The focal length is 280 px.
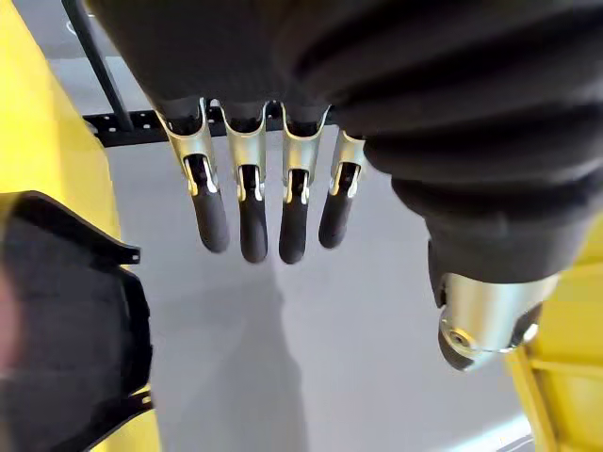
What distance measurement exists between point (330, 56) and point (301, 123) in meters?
0.048

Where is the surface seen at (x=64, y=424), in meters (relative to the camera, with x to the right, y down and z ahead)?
(-0.147, 0.113, 0.171)

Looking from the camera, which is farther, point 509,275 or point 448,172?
point 509,275

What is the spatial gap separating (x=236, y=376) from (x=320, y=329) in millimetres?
242

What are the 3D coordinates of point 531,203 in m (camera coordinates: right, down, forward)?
(0.048, -0.007, 0.061)

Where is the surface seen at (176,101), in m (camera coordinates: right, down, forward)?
(-0.042, -0.043, 0.091)

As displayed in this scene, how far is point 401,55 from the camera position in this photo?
51 millimetres

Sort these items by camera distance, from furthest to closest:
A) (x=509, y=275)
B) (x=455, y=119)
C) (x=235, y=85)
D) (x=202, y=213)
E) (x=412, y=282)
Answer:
1. (x=412, y=282)
2. (x=202, y=213)
3. (x=509, y=275)
4. (x=235, y=85)
5. (x=455, y=119)

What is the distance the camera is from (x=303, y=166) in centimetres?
14.4

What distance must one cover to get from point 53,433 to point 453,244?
0.231 meters

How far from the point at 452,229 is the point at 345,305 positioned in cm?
77.3

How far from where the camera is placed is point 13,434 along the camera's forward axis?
134 mm

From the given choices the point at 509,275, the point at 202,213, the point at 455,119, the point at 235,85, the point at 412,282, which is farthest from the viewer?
the point at 412,282

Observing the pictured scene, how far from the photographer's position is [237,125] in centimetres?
12.0

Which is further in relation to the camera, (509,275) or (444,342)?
(444,342)

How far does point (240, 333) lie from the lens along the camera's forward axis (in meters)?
0.718

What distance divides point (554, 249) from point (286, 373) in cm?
75.6

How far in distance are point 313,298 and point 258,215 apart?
2.204 feet

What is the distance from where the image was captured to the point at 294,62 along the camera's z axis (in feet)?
0.214

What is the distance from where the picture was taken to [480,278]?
11.0 cm

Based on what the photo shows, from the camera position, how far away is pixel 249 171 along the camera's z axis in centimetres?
14.1

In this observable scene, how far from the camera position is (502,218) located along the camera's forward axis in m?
0.065

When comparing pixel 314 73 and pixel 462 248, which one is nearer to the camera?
pixel 314 73
